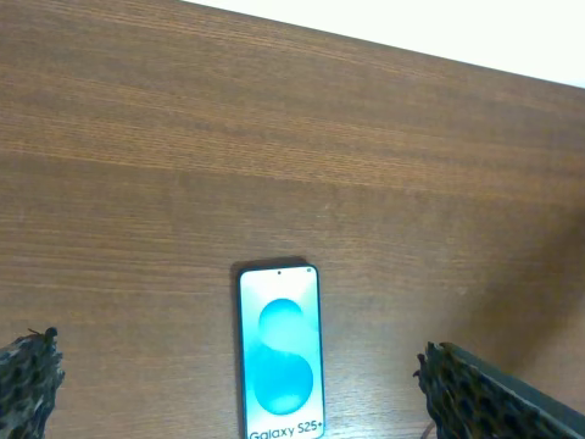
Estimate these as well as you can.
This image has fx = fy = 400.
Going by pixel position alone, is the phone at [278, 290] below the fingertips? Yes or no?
no

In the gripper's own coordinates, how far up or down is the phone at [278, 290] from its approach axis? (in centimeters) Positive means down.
13.7

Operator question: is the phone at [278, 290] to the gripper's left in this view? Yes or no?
no

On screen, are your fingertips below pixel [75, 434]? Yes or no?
no

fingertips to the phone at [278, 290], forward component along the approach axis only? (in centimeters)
21.6

